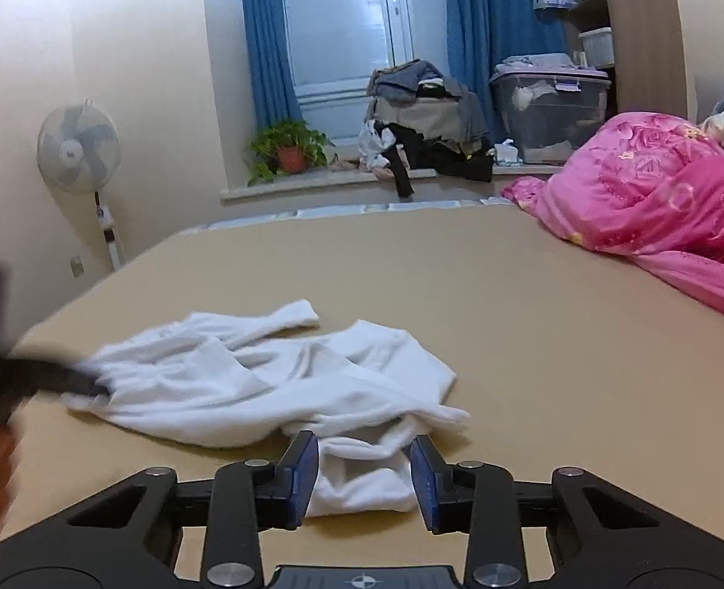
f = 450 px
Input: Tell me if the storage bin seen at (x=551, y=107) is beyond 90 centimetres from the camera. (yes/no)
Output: yes
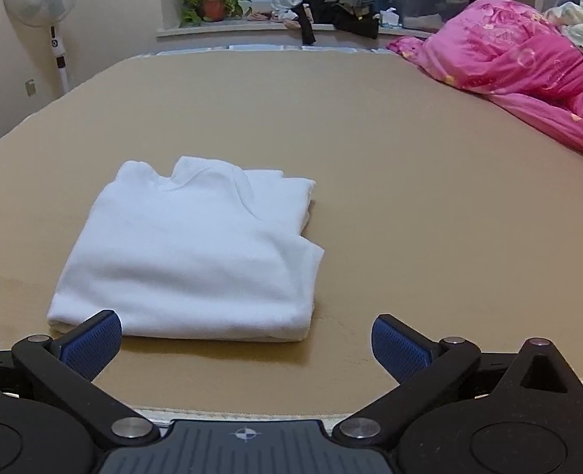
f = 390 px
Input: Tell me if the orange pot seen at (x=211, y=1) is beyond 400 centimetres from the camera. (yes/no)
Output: no
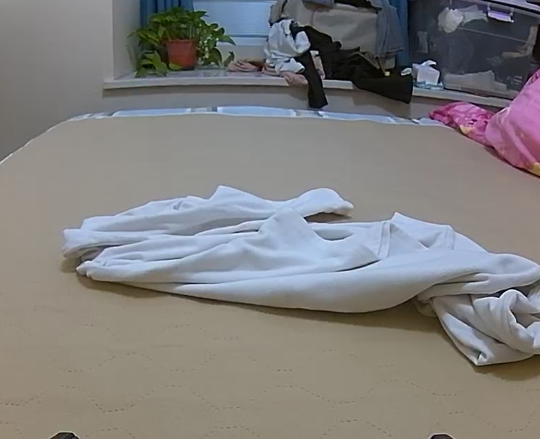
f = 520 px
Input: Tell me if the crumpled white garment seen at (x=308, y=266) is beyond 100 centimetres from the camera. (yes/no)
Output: no
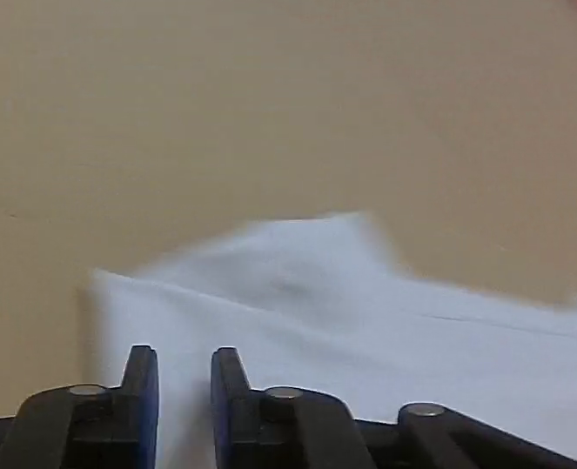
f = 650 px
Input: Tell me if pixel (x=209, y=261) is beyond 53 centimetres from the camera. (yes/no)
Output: no
